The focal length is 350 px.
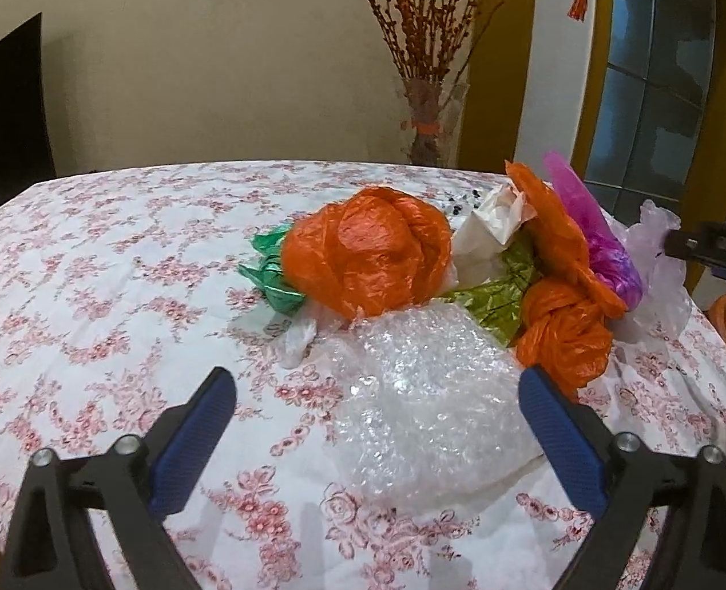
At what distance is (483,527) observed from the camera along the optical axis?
0.429 ft

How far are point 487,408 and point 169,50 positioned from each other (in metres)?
1.058

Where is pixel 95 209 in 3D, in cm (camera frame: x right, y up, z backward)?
(-38.5, 11.5, -38.4)

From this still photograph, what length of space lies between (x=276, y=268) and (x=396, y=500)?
166mm

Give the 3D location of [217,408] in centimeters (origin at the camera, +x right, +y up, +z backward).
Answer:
(-4.5, -3.5, -9.7)

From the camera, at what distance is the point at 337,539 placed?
0.128m

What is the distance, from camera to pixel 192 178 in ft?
1.524

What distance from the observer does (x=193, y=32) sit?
0.651 metres

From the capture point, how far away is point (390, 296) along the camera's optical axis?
19.2 centimetres

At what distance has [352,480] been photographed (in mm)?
152

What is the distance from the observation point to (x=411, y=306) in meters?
0.199

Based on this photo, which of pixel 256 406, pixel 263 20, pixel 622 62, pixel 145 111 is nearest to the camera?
pixel 256 406

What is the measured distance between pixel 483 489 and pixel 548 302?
0.121 meters

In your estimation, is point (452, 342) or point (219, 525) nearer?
point (219, 525)

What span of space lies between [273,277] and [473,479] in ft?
0.564

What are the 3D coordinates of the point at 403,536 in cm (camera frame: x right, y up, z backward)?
(1.6, -10.9, -13.0)

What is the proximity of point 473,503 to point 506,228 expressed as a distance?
0.182m

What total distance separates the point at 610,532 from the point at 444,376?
0.123 metres

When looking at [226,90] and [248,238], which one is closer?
[248,238]

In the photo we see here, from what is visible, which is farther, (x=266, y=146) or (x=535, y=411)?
(x=266, y=146)

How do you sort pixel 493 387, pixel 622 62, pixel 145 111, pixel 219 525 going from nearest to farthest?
pixel 219 525 < pixel 493 387 < pixel 145 111 < pixel 622 62

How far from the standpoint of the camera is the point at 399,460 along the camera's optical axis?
0.463ft

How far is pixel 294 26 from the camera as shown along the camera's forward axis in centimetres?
66.7
